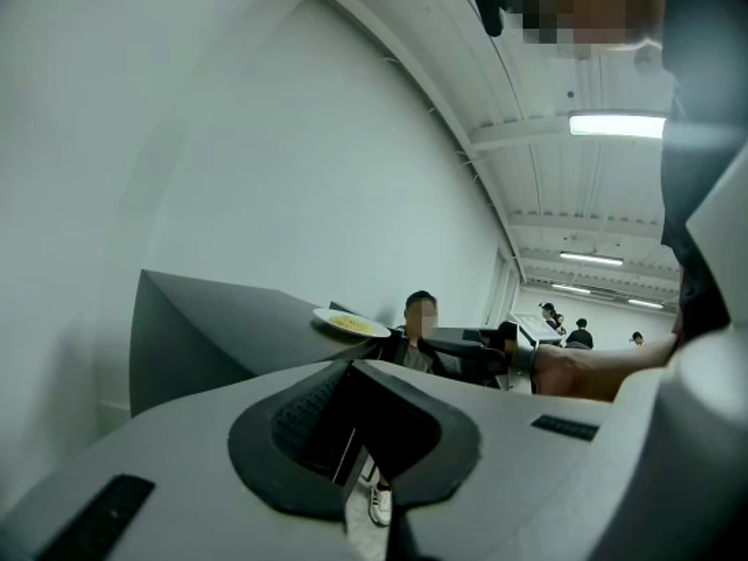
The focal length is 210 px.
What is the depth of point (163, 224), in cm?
57.3
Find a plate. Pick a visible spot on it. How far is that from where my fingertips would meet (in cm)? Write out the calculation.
Where the fingertips would meet: pixel (360, 355), depth ≈ 11.0 cm
Plate: pixel (377, 332), depth ≈ 38.0 cm
Ahead = object depth - fingertip depth = 38.0 - 11.0 = 27.0 cm
Right of the fingertips ≈ 5.2 cm
Down from the fingertips ≈ 8.5 cm
Distance = sqrt(ahead^2 + right^2 + down^2) = sqrt(27.0^2 + 5.2^2 + 8.5^2) = 28.8 cm
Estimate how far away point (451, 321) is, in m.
2.152
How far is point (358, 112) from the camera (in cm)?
105.2
